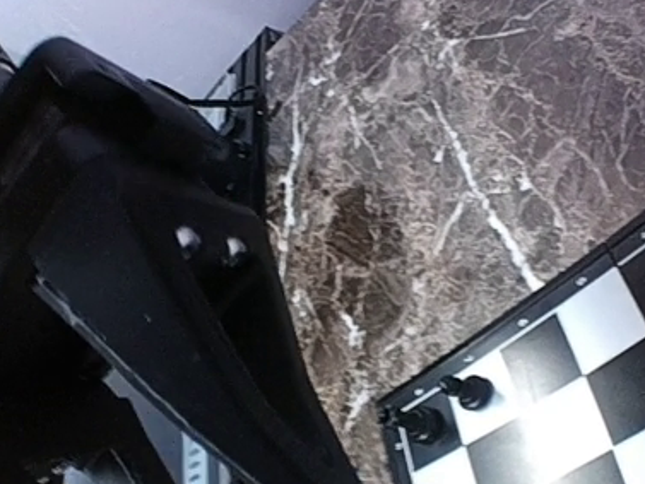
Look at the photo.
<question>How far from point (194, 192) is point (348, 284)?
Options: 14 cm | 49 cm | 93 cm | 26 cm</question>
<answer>26 cm</answer>
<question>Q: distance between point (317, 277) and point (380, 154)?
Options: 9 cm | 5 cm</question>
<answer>9 cm</answer>
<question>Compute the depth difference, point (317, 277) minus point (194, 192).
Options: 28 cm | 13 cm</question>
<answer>28 cm</answer>
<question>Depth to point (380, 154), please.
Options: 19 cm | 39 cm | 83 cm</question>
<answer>39 cm</answer>
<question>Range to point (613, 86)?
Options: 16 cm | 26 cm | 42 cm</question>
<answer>26 cm</answer>
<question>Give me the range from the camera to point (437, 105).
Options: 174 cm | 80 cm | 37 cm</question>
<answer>37 cm</answer>
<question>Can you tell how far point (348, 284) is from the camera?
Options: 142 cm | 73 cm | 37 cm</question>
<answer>37 cm</answer>
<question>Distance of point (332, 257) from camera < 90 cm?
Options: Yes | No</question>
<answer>Yes</answer>
